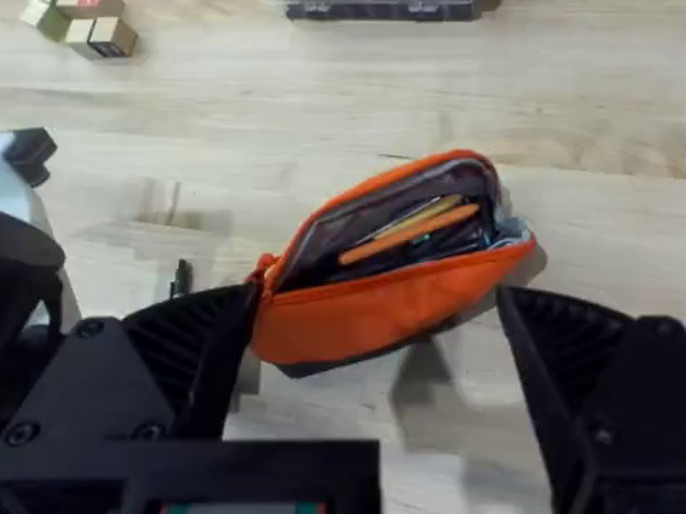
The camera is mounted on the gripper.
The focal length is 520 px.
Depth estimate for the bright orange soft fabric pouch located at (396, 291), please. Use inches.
I'd estimate 13.8 in.
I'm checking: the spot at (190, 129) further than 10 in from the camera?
Yes
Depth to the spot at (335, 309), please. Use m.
Maybe 0.358 m.
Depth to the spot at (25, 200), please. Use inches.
Looks like 12.7 in.
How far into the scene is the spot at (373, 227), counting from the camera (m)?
The camera is 0.368 m from the spot at (373, 227).
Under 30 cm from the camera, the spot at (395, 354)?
No
